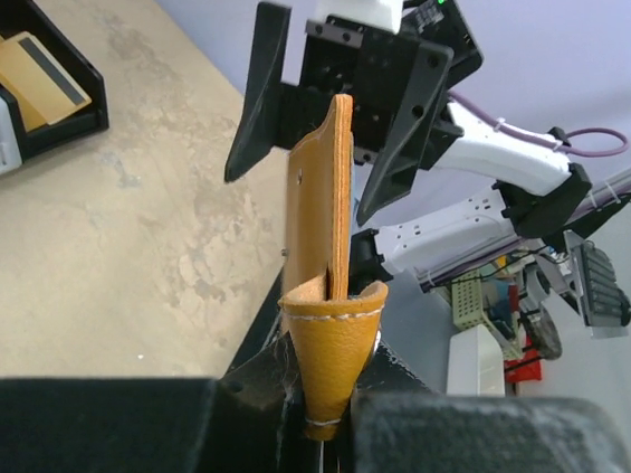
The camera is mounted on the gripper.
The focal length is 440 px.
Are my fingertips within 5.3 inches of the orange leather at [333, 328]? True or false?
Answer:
true
